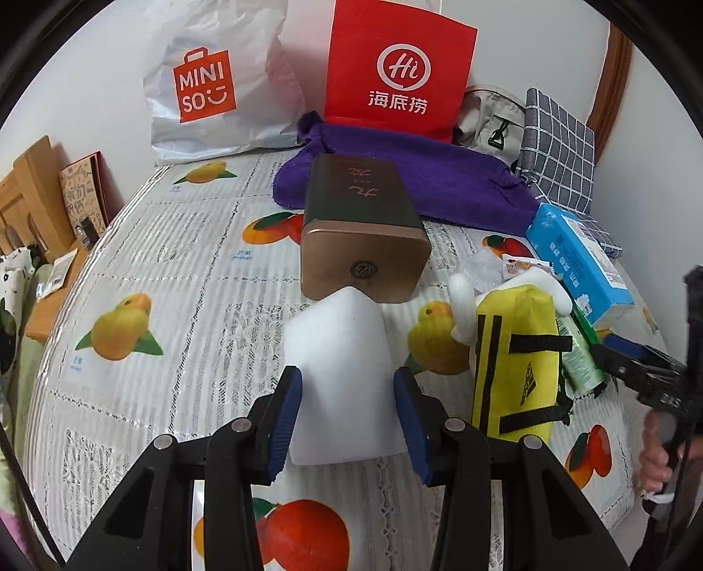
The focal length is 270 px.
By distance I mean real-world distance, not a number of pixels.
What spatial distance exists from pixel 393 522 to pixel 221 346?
14.8 centimetres

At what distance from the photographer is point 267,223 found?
0.790 feet

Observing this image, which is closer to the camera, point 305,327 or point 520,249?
point 305,327

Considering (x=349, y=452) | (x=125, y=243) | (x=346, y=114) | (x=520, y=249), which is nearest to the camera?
(x=349, y=452)

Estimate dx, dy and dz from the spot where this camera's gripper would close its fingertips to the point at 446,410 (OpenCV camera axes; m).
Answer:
(0.062, 0.030, 0.021)

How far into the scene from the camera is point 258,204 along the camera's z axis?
0.850 ft

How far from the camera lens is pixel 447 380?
0.541ft

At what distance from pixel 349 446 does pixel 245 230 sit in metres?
0.20

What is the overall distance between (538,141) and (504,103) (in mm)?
97

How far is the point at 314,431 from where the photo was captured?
0.381 ft

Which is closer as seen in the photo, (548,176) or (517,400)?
(517,400)

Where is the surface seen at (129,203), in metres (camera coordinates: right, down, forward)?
(-0.288, -0.134, 0.252)

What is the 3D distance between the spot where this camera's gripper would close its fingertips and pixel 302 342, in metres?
0.03

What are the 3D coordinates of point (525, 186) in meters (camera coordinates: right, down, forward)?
(0.290, -0.194, 0.338)

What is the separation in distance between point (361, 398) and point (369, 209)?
113 millimetres

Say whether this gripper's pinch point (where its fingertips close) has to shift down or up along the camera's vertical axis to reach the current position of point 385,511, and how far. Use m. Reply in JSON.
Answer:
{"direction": "down", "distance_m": 0.075}

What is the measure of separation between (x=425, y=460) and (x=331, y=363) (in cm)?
6.5

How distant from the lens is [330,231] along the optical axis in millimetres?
148

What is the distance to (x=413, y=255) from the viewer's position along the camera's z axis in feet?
0.54

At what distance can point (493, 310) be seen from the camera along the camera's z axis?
0.412 ft

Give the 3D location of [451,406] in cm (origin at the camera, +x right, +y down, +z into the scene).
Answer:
(6.6, 6.4, 15.3)

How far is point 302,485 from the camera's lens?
118 mm

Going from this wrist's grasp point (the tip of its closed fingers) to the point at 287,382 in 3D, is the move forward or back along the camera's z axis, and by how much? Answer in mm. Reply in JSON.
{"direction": "back", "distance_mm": 27}

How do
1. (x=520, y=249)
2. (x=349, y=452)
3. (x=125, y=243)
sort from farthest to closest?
(x=520, y=249) > (x=125, y=243) > (x=349, y=452)

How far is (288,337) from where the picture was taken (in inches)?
5.89

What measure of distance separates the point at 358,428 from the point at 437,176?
37.3cm

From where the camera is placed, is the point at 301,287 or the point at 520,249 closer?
the point at 301,287
